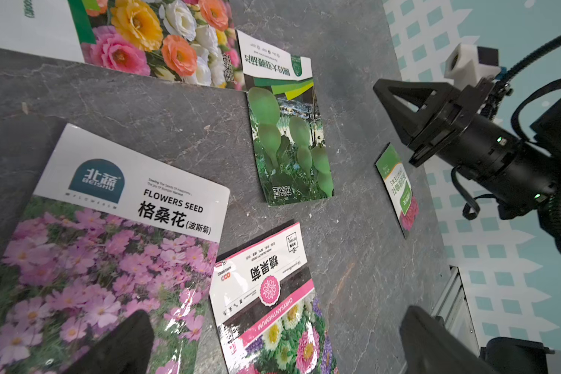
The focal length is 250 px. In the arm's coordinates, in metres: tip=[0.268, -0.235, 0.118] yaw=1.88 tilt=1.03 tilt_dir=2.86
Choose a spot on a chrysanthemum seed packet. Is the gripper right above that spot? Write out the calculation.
Chrysanthemum seed packet: pixel (273, 329)
Spot straight below the gripper: (170, 304)
Gap right in the picture ≈ 0.093 m
Gap up in the picture ≈ -0.025 m
Picture right, in the arm's axes = (cos(yaw), sin(yaw)) = (cos(1.88), sin(1.88)) = (-0.304, 0.953)
Picture up, in the arm's axes = (-sin(yaw), cos(yaw)) = (-0.953, -0.304)
Move = gap right × picture right + gap up × picture up = 0.093 × (-0.304, 0.953) + (-0.025) × (-0.953, -0.304) = (-0.004, 0.096) m
New position = tip + move = (0.268, -0.235) + (-0.004, 0.096) = (0.264, -0.139) m
Distance to move = √((-0.004)² + 0.096²) = 0.096 m
Lined up (within 0.02 m)? 0.096 ≥ 0.02, so no
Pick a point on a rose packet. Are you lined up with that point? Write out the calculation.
Rose packet: pixel (389, 165)
Spot straight below the gripper: (170, 304)
Gap right in the picture ≈ 0.374 m
Gap up in the picture ≈ 0.197 m
Picture right, in the arm's axes = (cos(yaw), sin(yaw)) = (cos(1.88), sin(1.88)) = (-0.304, 0.953)
Picture up, in the arm's axes = (-sin(yaw), cos(yaw)) = (-0.953, -0.304)
Move = gap right × picture right + gap up × picture up = 0.374 × (-0.304, 0.953) + 0.197 × (-0.953, -0.304) = (-0.301, 0.297) m
New position = tip + move = (0.268, -0.235) + (-0.301, 0.297) = (-0.033, 0.062) m
Distance to move = √((-0.301)² + 0.297²) = 0.423 m
Lined up (within 0.02 m)? 0.423 ≥ 0.02, so no
